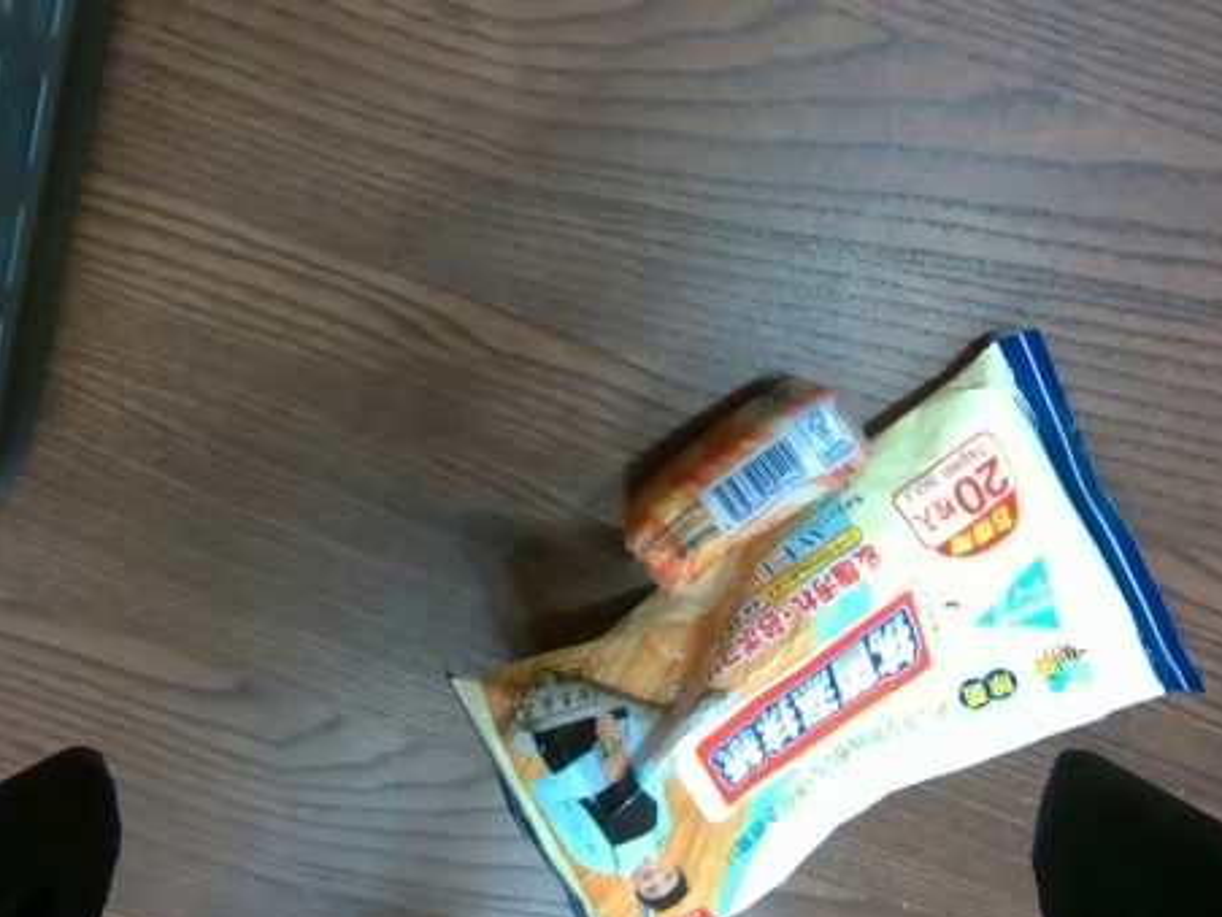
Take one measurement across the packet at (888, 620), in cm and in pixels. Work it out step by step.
Real size: about 22.1 cm
Edge pixels: (510, 810), (1113, 508)
Size in the image = sqrt((1113 - 510)^2 + (810 - 508)^2) = 674 px
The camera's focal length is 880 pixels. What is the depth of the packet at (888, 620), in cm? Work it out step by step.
Depth = focal length * real size / size in the image = 880 * 22.1 / 674 = 28.9 cm
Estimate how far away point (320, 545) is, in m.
0.32
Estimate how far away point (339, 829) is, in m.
0.34
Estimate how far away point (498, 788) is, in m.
0.34
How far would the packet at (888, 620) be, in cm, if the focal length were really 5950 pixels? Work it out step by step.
Depth = focal length * real size / size in the image = 5950 * 22.1 / 674 = 195.1 cm
